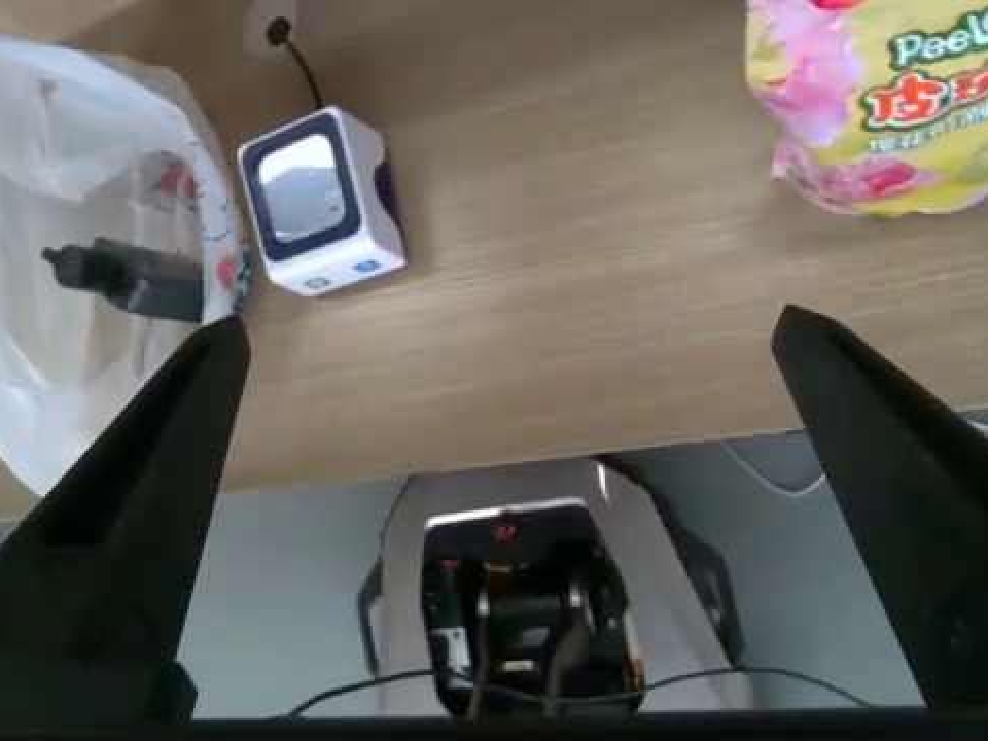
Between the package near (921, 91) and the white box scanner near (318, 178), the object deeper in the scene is the white box scanner.
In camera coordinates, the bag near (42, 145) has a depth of 21.5 in.
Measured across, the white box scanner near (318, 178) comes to 4.2 in.
